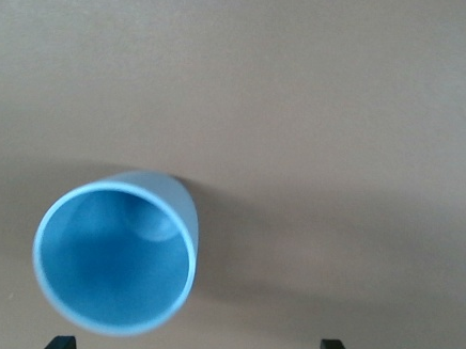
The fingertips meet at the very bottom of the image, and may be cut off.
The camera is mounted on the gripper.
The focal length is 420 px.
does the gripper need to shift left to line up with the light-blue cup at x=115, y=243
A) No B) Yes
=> B
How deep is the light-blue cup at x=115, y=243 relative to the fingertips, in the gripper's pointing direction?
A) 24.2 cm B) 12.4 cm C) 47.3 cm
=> B
